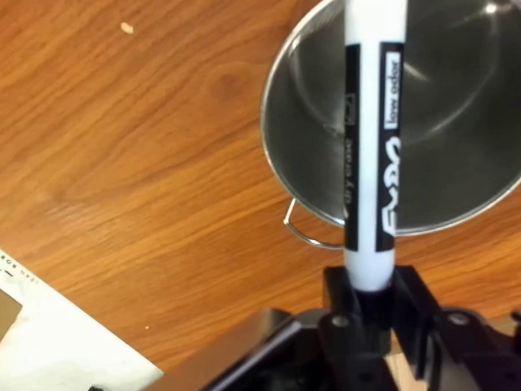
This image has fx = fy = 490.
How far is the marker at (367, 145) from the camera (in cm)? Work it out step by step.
Actual size ~ 1.6 cm
Edges: (344, 145), (400, 146)
Apparent size = sqrt((400 - 344)**2 + (146 - 145)**2) = 56 px
Distance from the camera = focal length * actual size / apparent size = 490 * 1.6 / 56 = 14.0 cm
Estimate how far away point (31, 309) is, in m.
1.512
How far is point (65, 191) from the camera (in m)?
0.294
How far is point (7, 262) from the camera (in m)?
1.389
